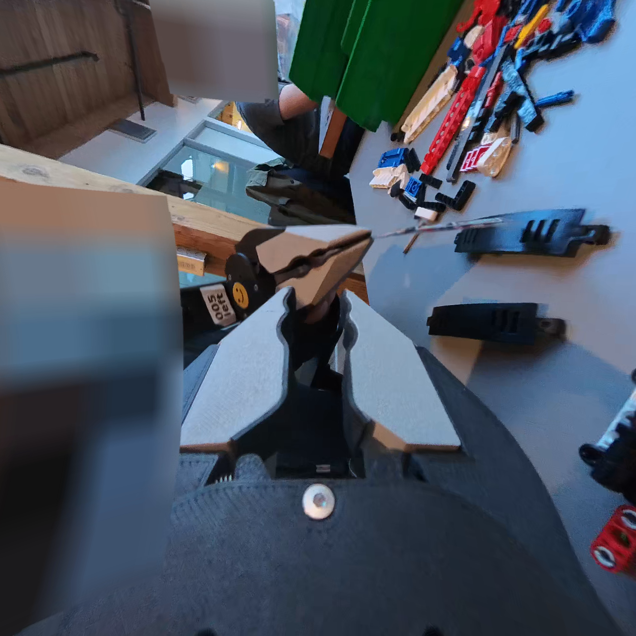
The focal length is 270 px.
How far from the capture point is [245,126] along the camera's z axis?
4.979m

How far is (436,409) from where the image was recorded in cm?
7.2

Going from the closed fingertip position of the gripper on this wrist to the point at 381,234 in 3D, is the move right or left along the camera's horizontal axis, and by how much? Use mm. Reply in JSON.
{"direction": "right", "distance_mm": 92}

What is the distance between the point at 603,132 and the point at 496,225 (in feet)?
0.199

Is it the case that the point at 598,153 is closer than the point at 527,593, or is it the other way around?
the point at 527,593

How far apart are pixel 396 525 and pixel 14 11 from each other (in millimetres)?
4570

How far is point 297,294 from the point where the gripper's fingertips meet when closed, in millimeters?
52

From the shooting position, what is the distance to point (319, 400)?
1.212 feet

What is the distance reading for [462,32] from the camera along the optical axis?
0.954 feet

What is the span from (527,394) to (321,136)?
738mm

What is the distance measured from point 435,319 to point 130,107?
5.601 meters

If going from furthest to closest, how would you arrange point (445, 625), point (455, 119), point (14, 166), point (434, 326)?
point (14, 166), point (455, 119), point (434, 326), point (445, 625)

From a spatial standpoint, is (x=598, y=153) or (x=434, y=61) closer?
(x=598, y=153)

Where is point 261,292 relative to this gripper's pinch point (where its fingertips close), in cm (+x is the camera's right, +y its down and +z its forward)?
(-4.8, -0.8, 7.9)

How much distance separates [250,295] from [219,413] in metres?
0.182

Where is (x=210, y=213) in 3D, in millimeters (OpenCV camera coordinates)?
(-392, -381, 971)

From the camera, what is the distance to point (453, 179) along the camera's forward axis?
0.805 ft

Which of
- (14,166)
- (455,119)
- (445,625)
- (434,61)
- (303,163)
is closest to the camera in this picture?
(445,625)

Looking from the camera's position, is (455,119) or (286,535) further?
(455,119)

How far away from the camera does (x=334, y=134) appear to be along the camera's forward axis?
607mm

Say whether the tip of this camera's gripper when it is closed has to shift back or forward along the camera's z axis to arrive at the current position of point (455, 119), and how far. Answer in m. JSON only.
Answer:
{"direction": "forward", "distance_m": 0.104}

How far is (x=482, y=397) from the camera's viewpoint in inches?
6.84

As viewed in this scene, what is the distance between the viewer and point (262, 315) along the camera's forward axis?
4.37 inches

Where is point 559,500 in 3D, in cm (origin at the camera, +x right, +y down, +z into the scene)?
(11.2, 8.5, 12.4)

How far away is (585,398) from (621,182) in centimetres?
10.5

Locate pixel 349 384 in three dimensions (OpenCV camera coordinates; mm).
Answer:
(10, 20, 79)

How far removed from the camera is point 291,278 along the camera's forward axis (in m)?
0.202
